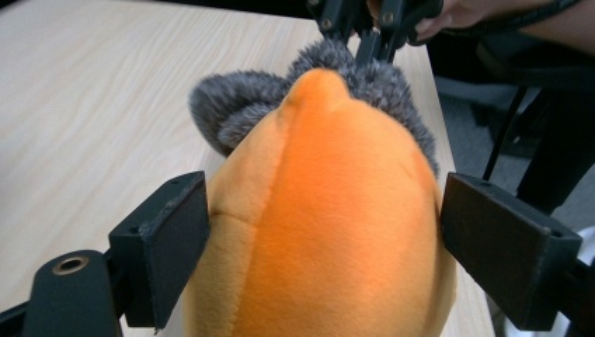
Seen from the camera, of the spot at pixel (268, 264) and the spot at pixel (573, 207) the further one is the spot at pixel (573, 207).
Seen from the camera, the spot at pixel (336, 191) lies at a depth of 8.8 cm.
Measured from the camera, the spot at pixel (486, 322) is 18.5 cm away.
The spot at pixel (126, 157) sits 26.0 cm from the camera.
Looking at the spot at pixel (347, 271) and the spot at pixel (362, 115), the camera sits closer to the spot at pixel (347, 271).
